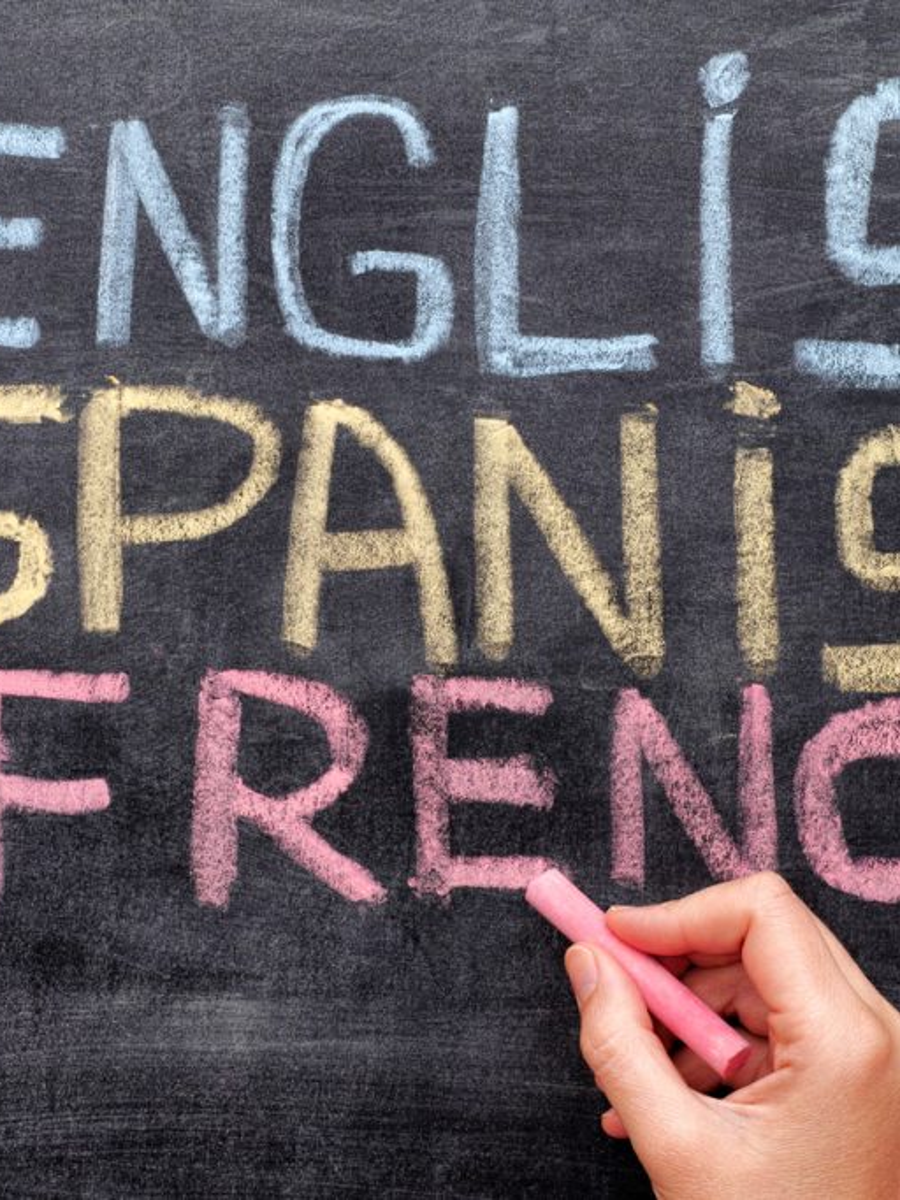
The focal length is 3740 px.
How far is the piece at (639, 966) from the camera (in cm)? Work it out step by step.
Edges: (534, 880), (742, 1068)
Real size ≈ 7.8 cm
Apparent size = sqrt((742 - 534)^2 + (1068 - 880)^2) = 280 px
Distance from the camera = focal length * real size / apparent size = 3740 * 7.8 / 280 = 104.2 cm
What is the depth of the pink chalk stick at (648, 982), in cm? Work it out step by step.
Edges: (533, 879), (742, 1067)
Real size ≈ 7.9 cm
Apparent size = sqrt((742 - 533)^2 + (1067 - 879)^2) = 281 px
Distance from the camera = focal length * real size / apparent size = 3740 * 7.9 / 281 = 105.1 cm
